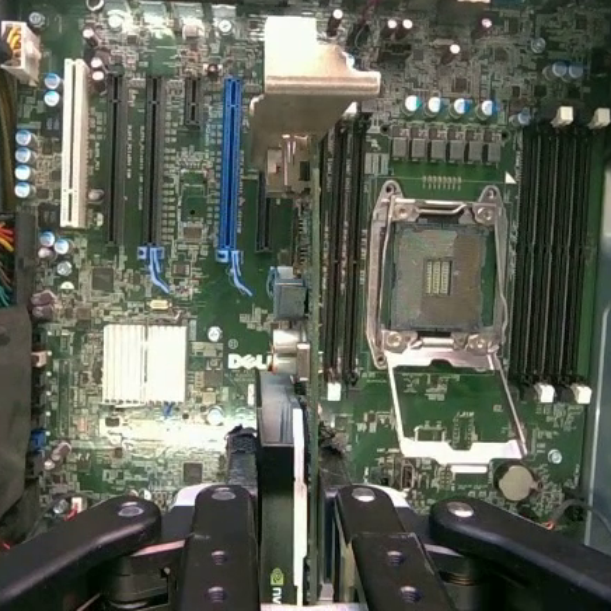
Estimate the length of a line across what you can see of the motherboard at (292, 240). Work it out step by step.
Actual size ≈ 30.4 cm
Edges: (41, 231), (595, 252)
Size in the image = sqrt((595 - 41)^2 + (252 - 231)^2) = 554 px
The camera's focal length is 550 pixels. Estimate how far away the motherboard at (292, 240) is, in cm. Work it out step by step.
Depth = focal length * actual size / size in the image = 550 * 30.4 / 554 = 30.2 cm
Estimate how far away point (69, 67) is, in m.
0.281
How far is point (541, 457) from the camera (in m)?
0.311
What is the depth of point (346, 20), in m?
0.293
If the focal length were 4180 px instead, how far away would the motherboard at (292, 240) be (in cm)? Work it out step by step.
Depth = focal length * actual size / size in the image = 4180 * 30.4 / 554 = 229.4 cm
